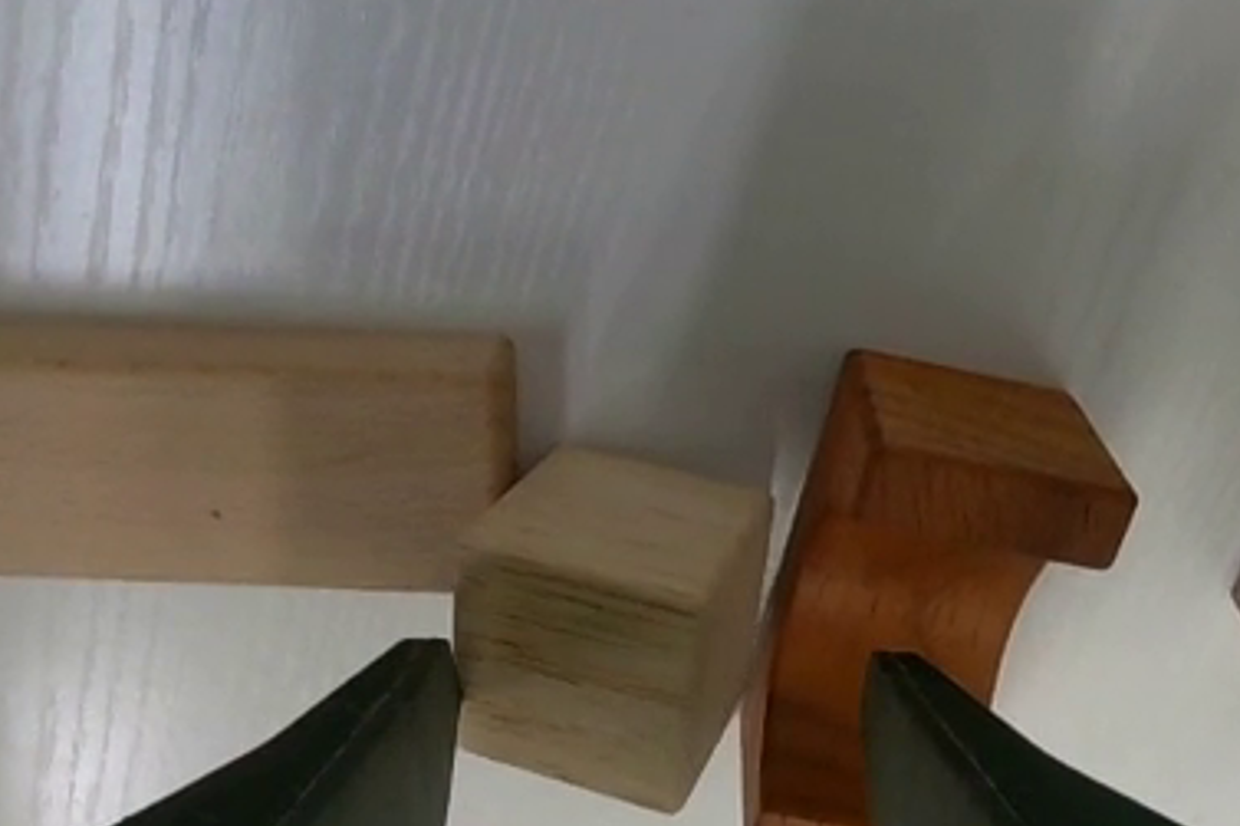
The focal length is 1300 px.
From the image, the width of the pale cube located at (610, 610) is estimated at 3.8 centimetres.
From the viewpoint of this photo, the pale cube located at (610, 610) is 14.2 centimetres away.
